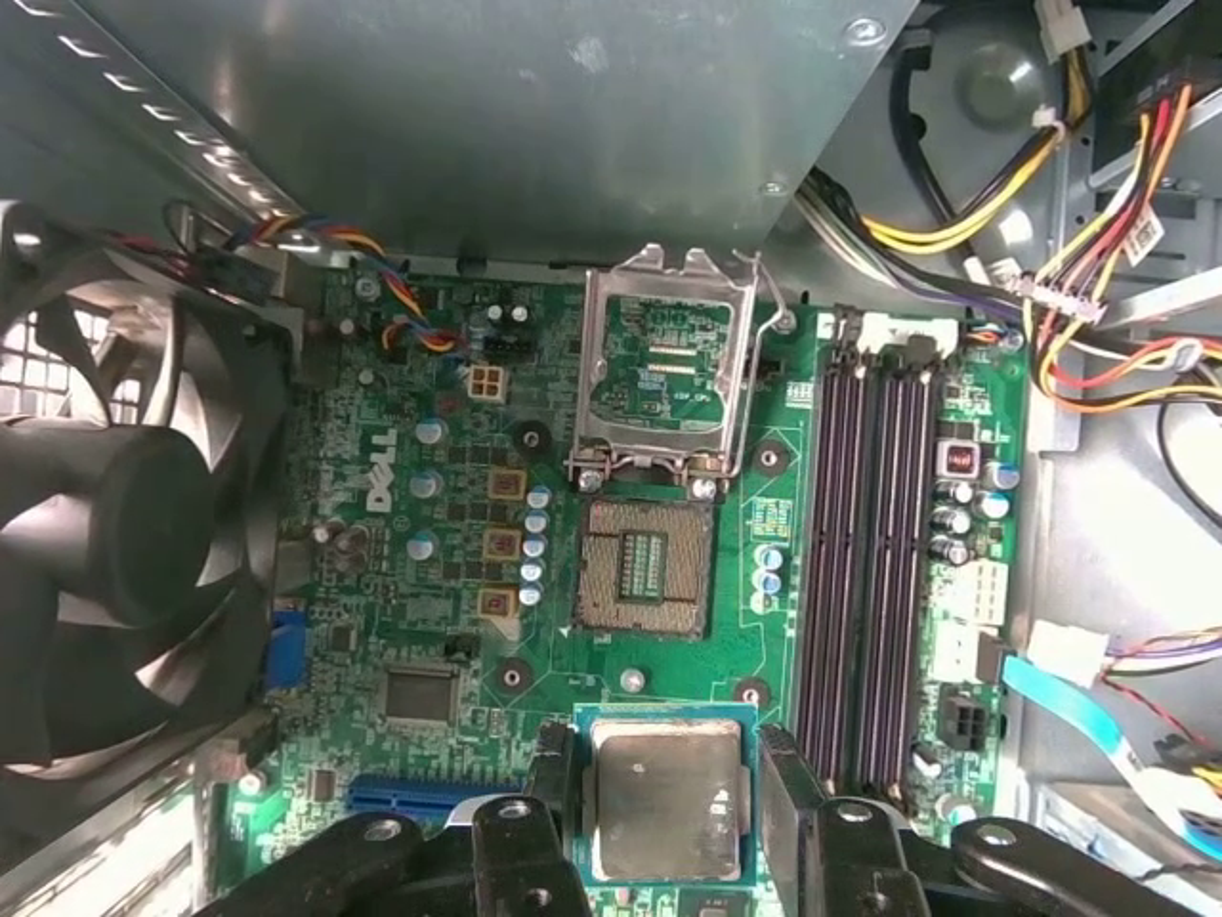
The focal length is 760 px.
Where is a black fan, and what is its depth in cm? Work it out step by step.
Location: (138, 526)
Edges: (144, 255), (144, 772)
Apparent size = 772 − 255 = 517 px
Physical size ≈ 9.3 cm
Depth = focal length × physical size ÷ apparent size = 760 × 9.3 ÷ 517 = 13.7 cm
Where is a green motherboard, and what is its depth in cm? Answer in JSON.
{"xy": [455, 631], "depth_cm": 23.5}
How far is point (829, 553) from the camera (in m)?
0.23
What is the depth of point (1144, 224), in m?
0.21
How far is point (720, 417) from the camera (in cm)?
23.6
